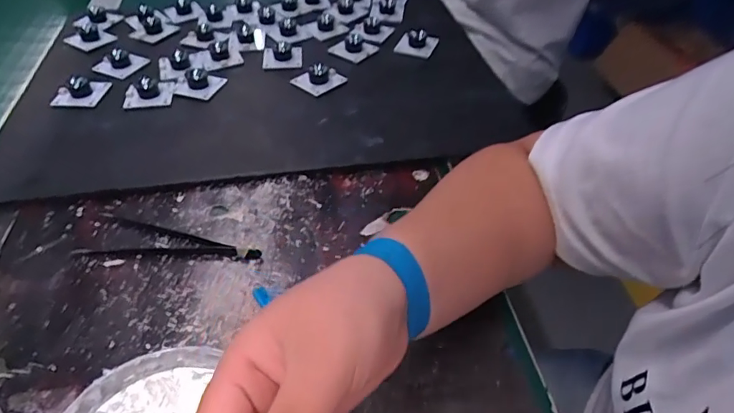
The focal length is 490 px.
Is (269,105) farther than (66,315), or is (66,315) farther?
(269,105)

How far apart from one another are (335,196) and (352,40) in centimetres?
24.3

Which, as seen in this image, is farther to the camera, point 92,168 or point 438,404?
point 92,168

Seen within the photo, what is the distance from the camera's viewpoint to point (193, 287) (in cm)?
33.4

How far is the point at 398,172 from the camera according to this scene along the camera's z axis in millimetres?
417

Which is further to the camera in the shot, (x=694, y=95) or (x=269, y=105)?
(x=269, y=105)

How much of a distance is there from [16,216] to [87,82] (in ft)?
0.551

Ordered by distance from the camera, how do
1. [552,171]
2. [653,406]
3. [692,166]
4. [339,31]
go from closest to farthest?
[692,166]
[653,406]
[552,171]
[339,31]

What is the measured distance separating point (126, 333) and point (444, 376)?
202 millimetres

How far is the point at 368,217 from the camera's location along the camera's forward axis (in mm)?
381

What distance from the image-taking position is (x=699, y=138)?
221mm

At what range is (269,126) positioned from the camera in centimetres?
44.8

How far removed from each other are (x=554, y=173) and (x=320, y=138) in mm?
215

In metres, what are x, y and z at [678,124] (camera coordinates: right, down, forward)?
(0.149, -0.039, 0.232)

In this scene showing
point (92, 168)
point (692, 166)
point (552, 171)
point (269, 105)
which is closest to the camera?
point (692, 166)

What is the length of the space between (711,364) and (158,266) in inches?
13.11

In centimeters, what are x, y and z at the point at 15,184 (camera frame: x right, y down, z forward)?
(-28.4, -1.8, 39.2)

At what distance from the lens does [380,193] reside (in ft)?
1.309

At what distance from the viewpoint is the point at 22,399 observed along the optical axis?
277 millimetres

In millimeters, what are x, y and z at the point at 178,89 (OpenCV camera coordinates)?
(-192, -120, 496)

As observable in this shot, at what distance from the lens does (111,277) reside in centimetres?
33.8

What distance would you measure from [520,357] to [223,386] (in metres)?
0.198

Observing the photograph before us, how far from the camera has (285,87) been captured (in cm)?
51.1
